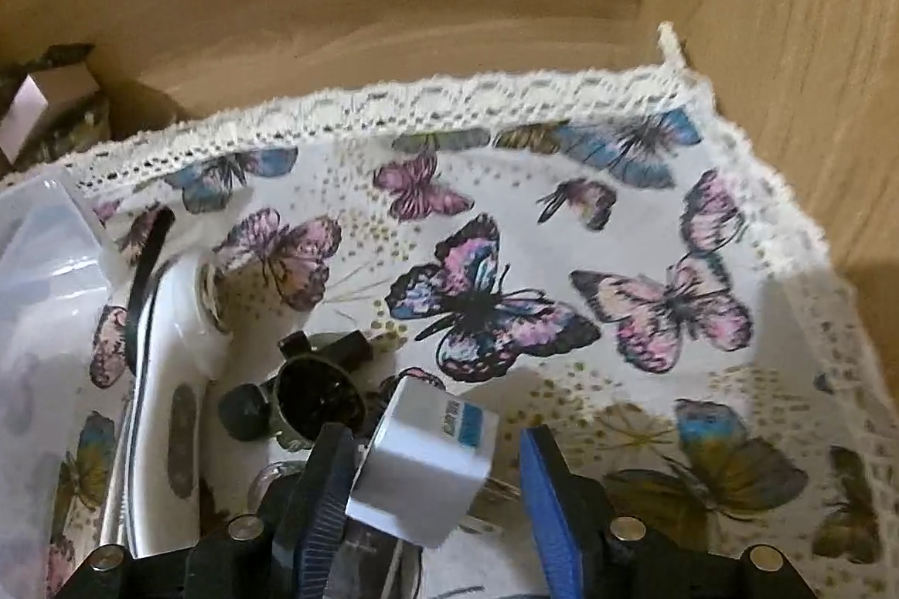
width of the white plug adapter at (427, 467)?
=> 2.9 centimetres
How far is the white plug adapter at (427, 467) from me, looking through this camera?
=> 10.9 centimetres
